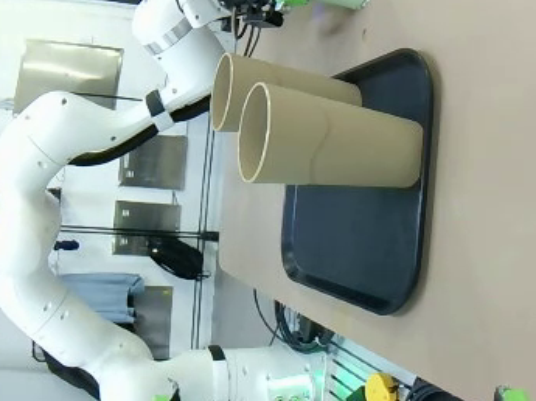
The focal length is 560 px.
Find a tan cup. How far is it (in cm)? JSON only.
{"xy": [299, 139], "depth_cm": 44.4}
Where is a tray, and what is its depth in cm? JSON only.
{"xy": [353, 240], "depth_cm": 63.3}
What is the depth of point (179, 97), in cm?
86.1
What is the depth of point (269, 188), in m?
0.90
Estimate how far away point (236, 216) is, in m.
1.07
